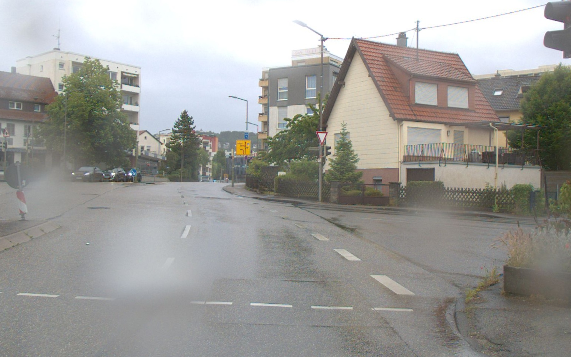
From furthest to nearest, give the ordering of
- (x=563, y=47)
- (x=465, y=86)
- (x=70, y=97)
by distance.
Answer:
1. (x=70, y=97)
2. (x=465, y=86)
3. (x=563, y=47)

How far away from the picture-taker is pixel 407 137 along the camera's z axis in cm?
3277

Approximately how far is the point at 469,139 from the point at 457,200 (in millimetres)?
9272

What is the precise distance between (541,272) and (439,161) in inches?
936

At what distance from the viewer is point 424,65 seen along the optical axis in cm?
3636

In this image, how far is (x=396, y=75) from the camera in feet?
114

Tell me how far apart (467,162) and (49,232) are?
22.3m

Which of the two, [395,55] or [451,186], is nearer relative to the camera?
[451,186]

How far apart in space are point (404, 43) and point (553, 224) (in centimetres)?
3106

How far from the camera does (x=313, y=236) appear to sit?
14506 millimetres

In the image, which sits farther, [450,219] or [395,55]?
[395,55]

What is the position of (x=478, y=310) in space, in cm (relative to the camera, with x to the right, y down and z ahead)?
(212, 138, 668)

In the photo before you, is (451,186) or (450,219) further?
(451,186)

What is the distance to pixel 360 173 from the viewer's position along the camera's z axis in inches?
1255

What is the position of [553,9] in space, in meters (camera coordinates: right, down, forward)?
(2.58, -1.55, 5.82)

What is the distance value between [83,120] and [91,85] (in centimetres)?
412

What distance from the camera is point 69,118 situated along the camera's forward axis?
73.9 m

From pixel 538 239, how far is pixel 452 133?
27.4m

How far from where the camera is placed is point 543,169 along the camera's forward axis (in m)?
41.4

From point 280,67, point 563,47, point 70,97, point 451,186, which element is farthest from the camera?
point 70,97

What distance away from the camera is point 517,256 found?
7596 millimetres

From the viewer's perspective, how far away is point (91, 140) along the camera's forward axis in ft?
233

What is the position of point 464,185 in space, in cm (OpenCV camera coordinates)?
(904, 31, 3066)
